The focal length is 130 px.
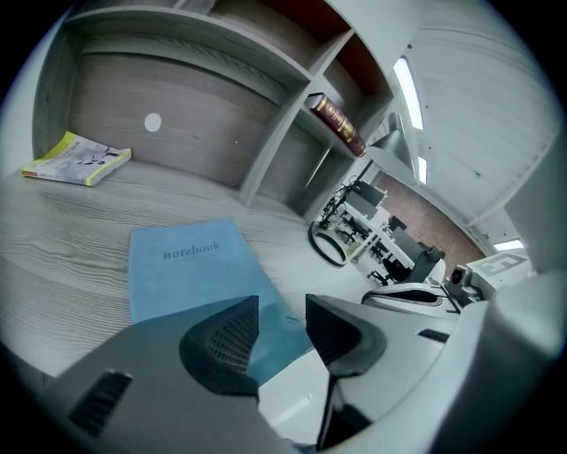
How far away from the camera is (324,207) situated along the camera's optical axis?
46.3 centimetres

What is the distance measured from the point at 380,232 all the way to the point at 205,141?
7.553 ft

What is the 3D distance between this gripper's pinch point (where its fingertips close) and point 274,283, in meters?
0.100

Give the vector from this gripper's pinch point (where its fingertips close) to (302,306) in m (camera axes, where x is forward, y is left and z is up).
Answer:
(0.081, -0.021, -0.070)

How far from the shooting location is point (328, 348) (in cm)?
6.4

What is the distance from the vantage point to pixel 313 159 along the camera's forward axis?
0.474 meters

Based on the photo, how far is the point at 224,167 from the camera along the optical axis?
1.220 feet

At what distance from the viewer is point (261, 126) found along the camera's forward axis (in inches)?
13.09

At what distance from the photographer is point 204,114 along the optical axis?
0.256 meters

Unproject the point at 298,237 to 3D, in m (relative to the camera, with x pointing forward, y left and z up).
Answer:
(0.368, -0.040, -0.027)

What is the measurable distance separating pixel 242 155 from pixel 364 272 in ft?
8.758

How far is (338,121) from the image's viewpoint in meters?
0.254

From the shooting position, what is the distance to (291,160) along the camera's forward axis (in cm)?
44.7

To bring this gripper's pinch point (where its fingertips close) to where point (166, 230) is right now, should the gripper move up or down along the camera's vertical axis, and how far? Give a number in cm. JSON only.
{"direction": "up", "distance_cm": 4.9}

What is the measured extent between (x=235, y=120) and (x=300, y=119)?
17.8cm

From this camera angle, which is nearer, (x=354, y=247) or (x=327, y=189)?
(x=327, y=189)

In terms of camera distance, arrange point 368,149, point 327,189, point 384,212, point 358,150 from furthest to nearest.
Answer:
point 384,212 → point 327,189 → point 358,150 → point 368,149

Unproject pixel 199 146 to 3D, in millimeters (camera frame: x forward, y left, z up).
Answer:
(306, 236, 228)

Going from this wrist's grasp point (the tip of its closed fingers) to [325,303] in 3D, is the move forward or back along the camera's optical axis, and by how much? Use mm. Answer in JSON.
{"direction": "back", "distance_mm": 28}

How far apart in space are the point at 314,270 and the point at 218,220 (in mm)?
229

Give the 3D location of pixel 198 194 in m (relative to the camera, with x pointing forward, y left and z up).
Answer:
(0.281, 0.201, 0.078)

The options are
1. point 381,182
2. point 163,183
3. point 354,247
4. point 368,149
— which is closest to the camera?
point 163,183

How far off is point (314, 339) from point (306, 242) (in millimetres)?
295

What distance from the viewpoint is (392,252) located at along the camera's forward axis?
1648mm

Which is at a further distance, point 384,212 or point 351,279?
point 384,212

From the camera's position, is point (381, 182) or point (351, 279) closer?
point (351, 279)

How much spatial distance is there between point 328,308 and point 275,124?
371mm
